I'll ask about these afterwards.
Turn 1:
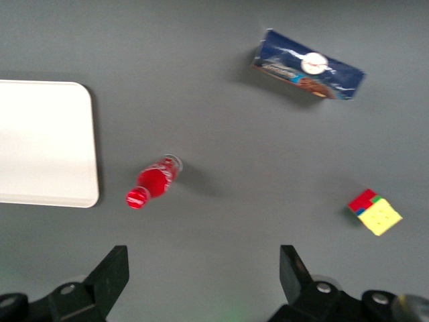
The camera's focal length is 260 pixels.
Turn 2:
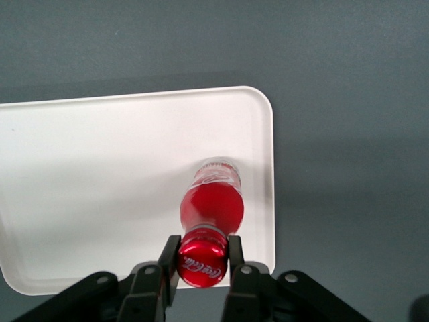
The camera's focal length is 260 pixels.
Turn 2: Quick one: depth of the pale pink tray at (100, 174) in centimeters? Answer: 33.2 cm
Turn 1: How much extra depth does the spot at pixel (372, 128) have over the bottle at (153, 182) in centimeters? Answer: 8.8 cm
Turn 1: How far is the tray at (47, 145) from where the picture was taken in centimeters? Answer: 55.1 cm
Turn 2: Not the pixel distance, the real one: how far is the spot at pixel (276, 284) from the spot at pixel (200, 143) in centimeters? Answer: 23.4 cm
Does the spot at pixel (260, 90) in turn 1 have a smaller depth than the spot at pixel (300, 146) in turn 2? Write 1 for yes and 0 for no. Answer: 0
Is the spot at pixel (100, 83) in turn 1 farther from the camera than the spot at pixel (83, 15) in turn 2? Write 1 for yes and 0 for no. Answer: 1
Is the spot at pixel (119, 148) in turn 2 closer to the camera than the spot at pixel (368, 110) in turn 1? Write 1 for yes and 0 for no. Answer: 1
